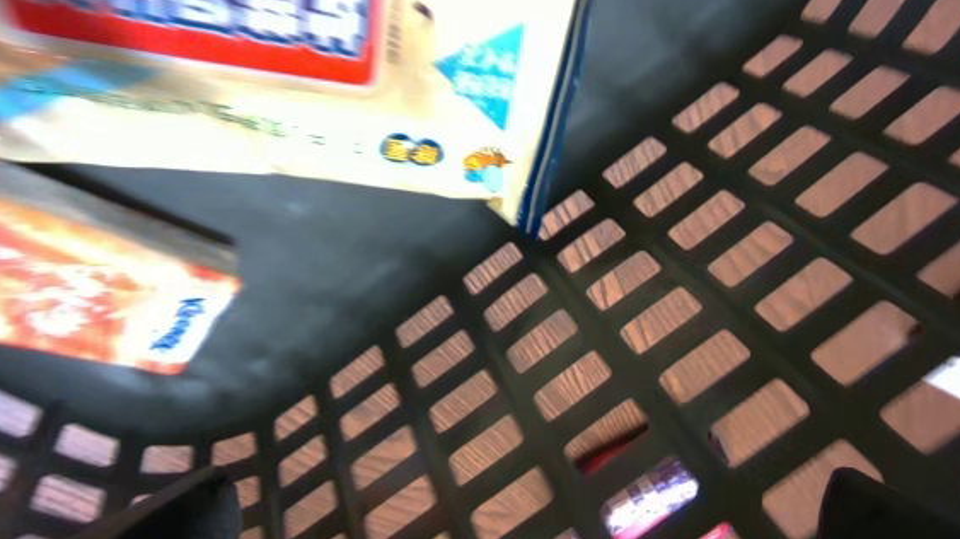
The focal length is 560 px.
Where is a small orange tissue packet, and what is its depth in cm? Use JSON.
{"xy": [104, 285], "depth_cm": 16.9}
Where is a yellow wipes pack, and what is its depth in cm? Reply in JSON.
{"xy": [386, 89], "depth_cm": 15.7}
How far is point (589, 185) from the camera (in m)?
0.230
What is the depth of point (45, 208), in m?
0.154
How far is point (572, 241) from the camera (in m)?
0.218
